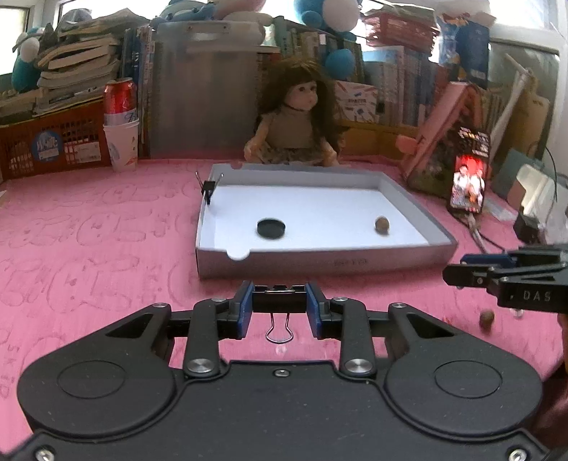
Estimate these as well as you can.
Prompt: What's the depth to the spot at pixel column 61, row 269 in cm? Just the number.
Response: 22.1

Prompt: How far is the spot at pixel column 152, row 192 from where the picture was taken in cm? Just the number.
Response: 39.1

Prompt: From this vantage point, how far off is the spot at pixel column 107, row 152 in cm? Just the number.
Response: 47.5

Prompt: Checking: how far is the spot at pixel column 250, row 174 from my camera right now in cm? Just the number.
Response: 43.4

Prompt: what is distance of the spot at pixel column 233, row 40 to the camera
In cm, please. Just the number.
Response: 46.7

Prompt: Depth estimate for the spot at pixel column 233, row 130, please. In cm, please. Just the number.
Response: 55.0

